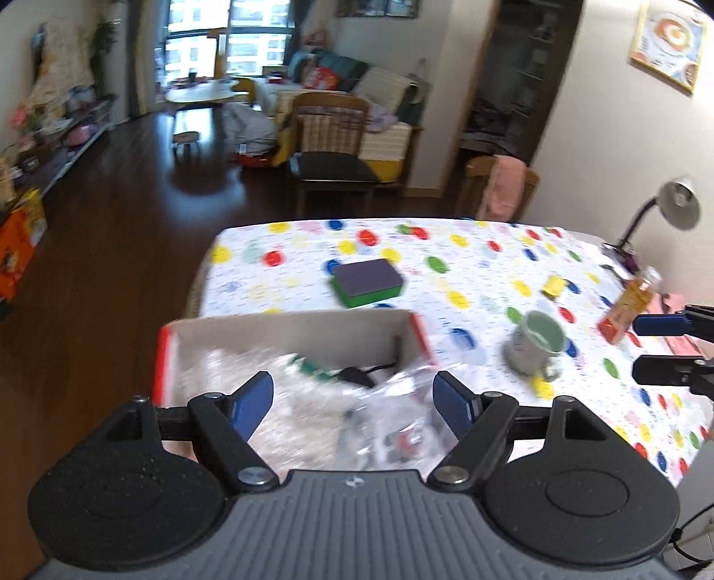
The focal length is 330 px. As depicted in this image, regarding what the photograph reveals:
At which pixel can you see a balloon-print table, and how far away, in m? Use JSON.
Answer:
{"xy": [482, 268], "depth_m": 0.657}

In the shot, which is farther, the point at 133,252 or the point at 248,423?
the point at 133,252

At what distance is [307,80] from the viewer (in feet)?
9.931

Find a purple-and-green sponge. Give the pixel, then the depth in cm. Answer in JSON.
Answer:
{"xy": [368, 283], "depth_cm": 52.1}

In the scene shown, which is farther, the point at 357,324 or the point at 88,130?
the point at 88,130

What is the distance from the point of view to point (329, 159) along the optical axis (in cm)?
169.7

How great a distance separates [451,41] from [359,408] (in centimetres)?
226.0

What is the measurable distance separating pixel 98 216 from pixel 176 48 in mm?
3290

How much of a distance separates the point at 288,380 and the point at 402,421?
121 mm

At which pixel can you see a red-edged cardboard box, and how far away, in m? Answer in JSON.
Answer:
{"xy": [286, 330], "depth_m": 0.360}

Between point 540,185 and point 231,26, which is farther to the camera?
point 231,26

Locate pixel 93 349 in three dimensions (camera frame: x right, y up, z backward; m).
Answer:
(-1.096, -0.220, -1.092)

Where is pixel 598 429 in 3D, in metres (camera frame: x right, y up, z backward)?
(0.067, -0.036, -0.068)

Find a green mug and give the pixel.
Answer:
[538,341]

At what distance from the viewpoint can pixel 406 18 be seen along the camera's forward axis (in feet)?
6.105

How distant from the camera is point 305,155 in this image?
1701 millimetres

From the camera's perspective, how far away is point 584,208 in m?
1.066

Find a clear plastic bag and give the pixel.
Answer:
[393, 424]

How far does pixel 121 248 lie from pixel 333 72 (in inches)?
99.38

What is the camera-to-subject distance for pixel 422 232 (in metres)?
0.714

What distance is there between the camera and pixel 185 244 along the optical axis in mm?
1656

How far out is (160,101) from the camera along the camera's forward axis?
11.291ft
